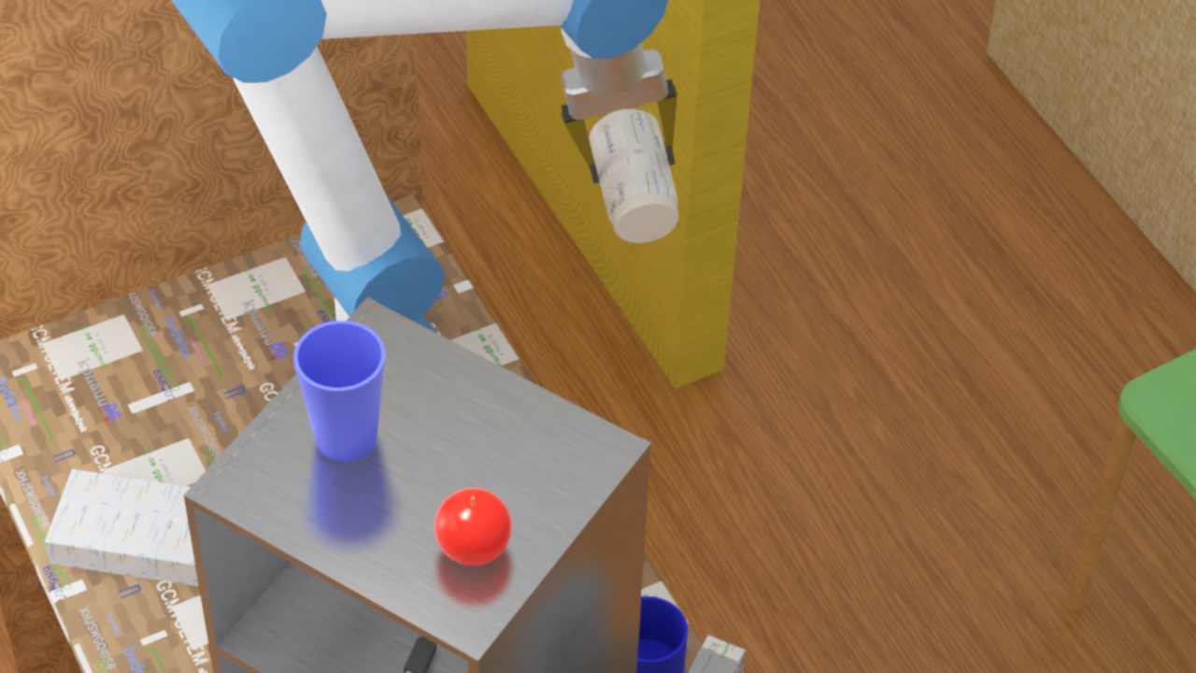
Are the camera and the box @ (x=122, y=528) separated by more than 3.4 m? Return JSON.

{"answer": false}

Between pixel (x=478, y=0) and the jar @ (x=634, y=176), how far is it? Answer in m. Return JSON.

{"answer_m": 0.40}

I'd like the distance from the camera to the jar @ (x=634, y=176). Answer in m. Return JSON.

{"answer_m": 2.71}

